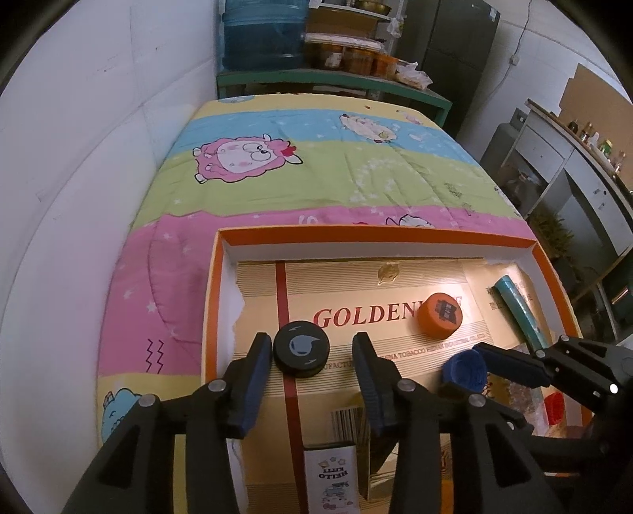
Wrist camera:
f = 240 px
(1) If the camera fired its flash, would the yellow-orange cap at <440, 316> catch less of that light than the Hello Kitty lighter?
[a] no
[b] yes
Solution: [b]
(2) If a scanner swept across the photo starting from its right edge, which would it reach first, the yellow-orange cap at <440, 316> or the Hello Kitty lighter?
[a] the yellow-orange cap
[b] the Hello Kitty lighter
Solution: [a]
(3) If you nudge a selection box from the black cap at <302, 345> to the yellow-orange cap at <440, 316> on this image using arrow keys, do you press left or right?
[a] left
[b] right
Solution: [b]
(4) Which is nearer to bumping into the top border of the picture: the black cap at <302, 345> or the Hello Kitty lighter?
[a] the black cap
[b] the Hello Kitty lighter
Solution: [a]
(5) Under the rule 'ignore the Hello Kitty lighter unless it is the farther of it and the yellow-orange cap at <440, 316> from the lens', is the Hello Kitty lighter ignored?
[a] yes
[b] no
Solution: [a]
